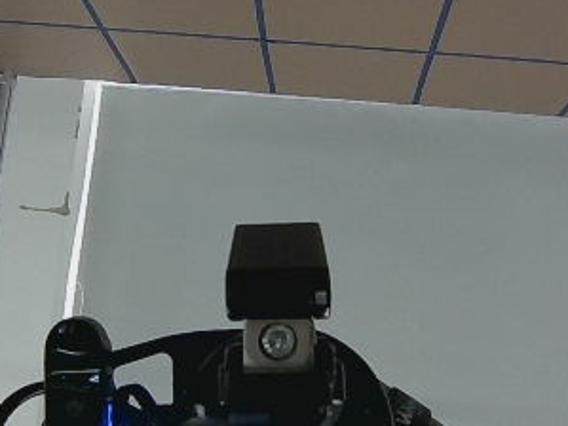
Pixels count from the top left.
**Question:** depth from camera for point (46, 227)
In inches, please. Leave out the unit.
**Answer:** 102.8

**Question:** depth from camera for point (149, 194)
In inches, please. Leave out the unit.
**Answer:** 102.7

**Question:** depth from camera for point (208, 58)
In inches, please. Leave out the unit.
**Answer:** 54.0

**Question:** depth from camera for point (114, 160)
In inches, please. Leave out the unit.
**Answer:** 103.9

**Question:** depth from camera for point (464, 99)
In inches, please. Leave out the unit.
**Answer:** 57.2

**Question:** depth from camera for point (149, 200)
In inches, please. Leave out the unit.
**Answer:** 102.6

